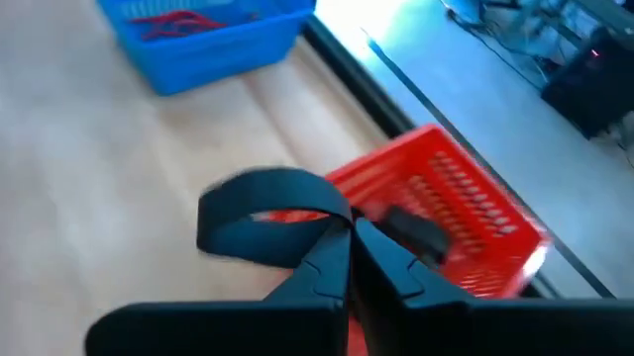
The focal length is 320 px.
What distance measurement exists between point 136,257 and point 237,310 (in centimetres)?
18.3

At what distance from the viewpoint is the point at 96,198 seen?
195 mm

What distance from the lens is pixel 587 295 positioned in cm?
142.3

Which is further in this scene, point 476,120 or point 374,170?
point 476,120

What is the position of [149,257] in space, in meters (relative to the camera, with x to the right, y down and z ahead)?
(-0.101, 0.046, 0.186)

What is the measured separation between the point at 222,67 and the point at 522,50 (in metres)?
2.990

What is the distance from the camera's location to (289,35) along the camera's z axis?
28.6cm

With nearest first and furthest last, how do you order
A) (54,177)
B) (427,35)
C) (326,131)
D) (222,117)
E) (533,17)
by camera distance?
(54,177) → (222,117) → (326,131) → (427,35) → (533,17)

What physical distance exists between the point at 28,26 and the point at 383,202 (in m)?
0.313

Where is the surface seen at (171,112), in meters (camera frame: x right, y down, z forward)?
(-0.117, -0.051, 0.246)

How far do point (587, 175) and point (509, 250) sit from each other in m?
2.265

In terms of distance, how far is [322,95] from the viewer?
0.306 meters

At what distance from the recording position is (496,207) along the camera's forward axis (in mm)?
224

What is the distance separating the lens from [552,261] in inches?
57.95

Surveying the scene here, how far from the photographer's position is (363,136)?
0.291m

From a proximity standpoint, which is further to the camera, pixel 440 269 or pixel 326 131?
pixel 326 131

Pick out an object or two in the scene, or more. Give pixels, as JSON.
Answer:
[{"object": "thick black band", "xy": [264, 214]}]

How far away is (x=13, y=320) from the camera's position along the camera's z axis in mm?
153
